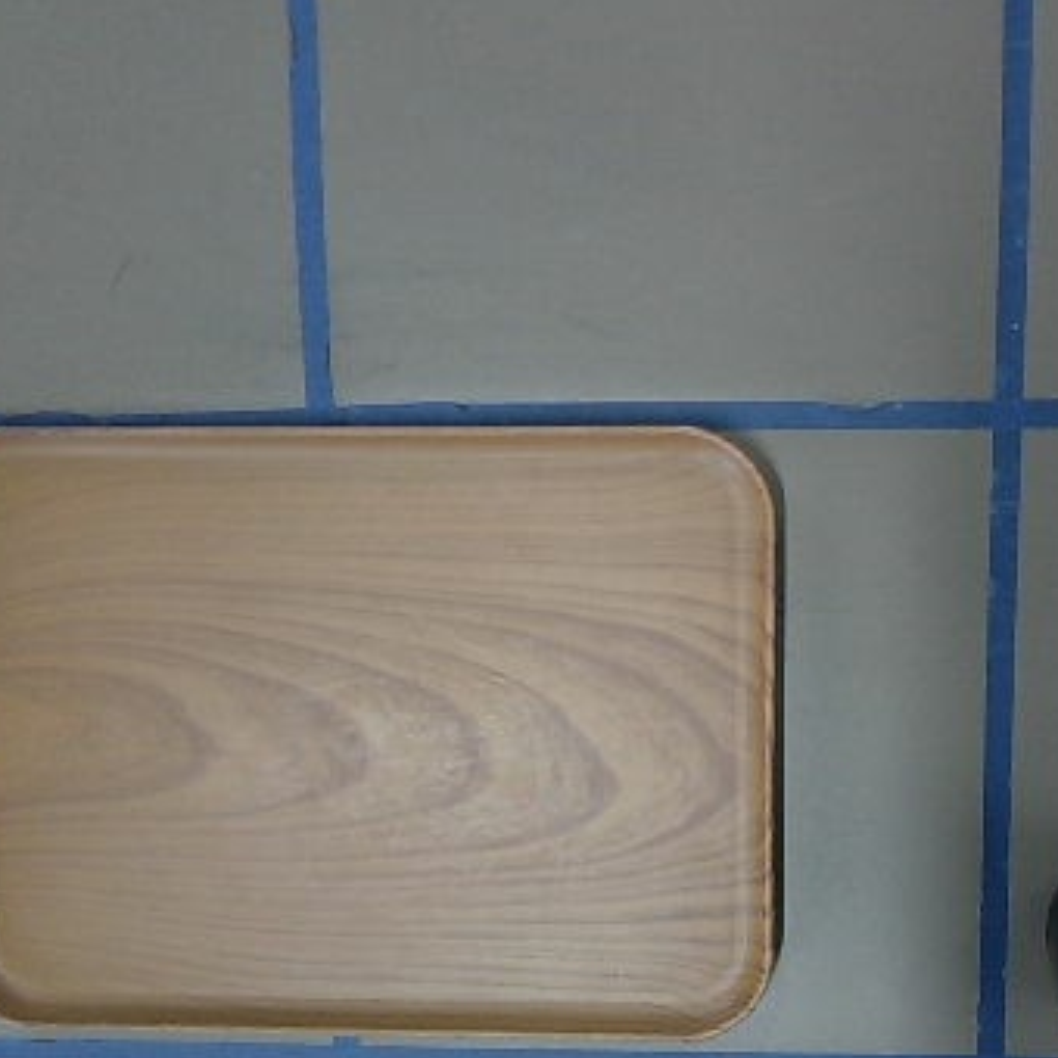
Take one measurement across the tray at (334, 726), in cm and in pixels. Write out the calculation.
True size ~ 22.3 cm
Opposite edges: (346, 430), (346, 1028)
Size in pixels = 1028 - 430 = 598 px
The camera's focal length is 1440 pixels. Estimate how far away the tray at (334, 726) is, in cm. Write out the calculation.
Distance from the camera = focal length * true size / size in pixels = 1440 * 22.3 / 598 = 53.7 cm
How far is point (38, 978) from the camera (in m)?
0.551
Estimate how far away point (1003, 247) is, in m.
0.496
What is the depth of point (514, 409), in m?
0.512
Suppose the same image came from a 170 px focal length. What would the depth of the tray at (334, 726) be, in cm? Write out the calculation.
Distance from the camera = focal length * true size / size in pixels = 170 * 22.3 / 598 = 6.3 cm
